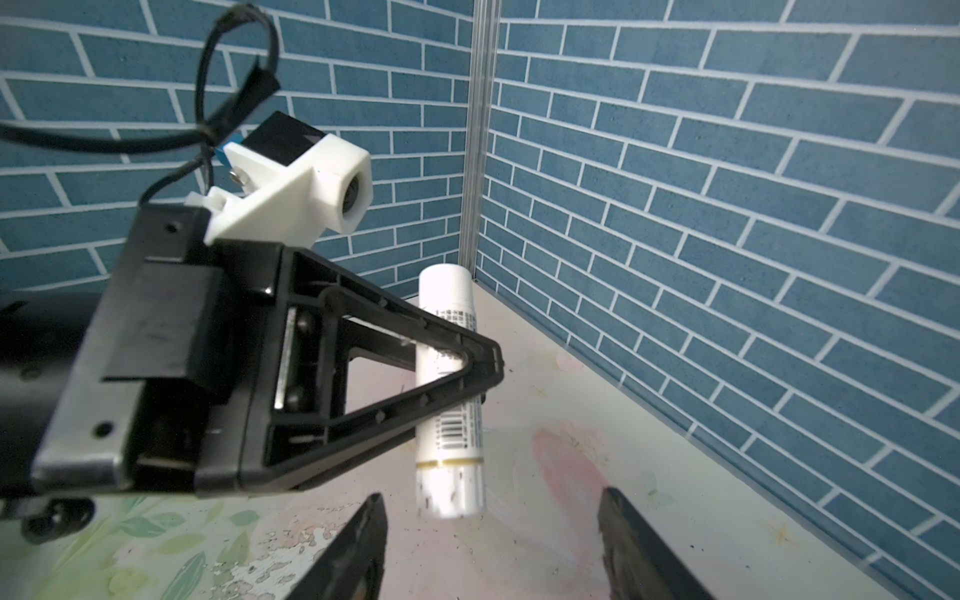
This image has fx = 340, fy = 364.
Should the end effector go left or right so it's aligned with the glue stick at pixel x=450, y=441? The glue stick at pixel x=450, y=441? left.
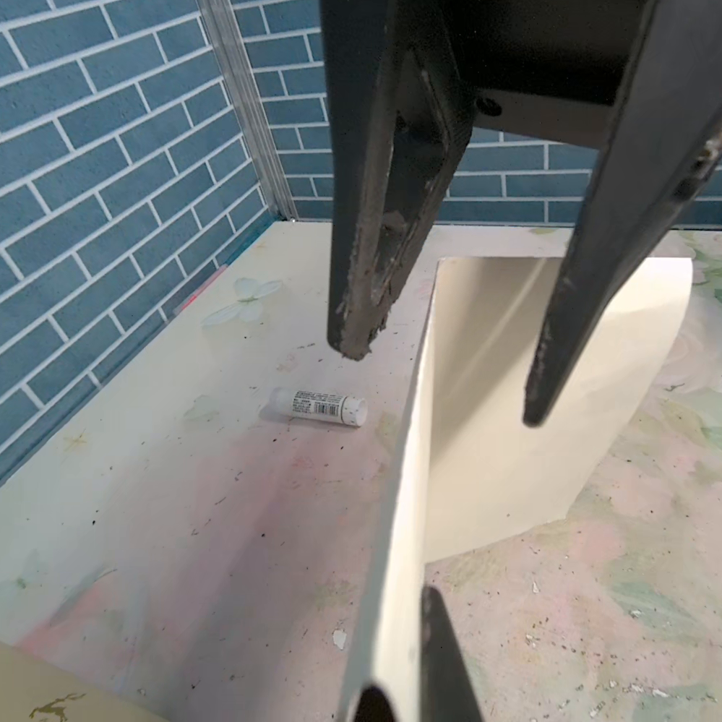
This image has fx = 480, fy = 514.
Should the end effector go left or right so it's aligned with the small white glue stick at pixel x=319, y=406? The small white glue stick at pixel x=319, y=406? left.
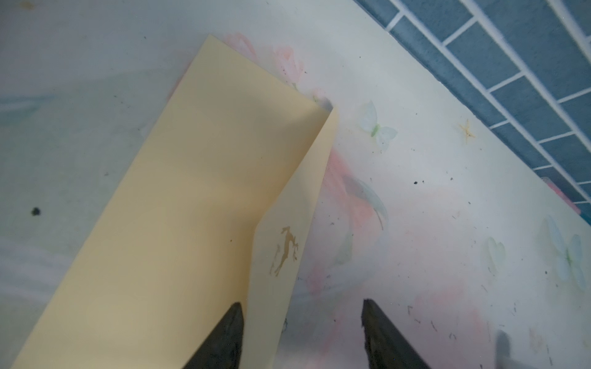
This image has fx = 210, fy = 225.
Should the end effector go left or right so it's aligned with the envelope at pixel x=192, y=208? The envelope at pixel x=192, y=208? left.
